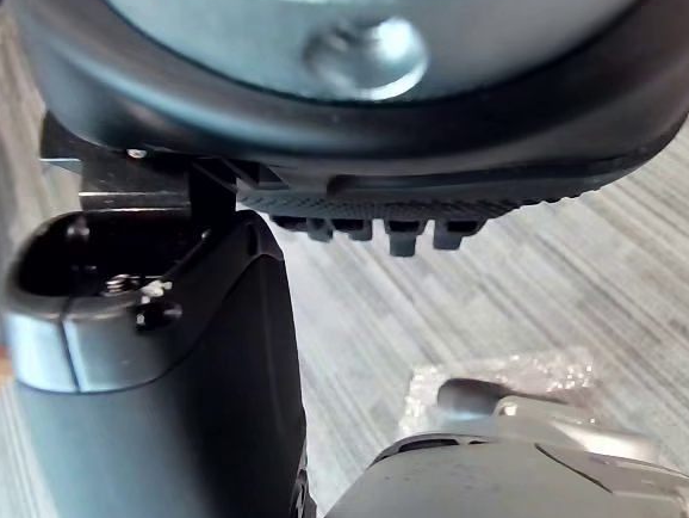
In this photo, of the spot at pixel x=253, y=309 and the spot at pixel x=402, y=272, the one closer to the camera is the spot at pixel x=253, y=309.
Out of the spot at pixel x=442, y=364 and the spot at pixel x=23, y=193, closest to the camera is the spot at pixel x=442, y=364.
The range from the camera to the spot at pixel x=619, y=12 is 1.7 inches.
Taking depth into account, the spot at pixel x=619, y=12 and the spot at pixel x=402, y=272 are 23.8 inches apart.
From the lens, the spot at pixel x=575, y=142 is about 2.1 inches away.
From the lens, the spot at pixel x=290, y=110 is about 1.9 inches away.
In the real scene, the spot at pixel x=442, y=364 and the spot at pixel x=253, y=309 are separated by 23.3 inches, point to point.
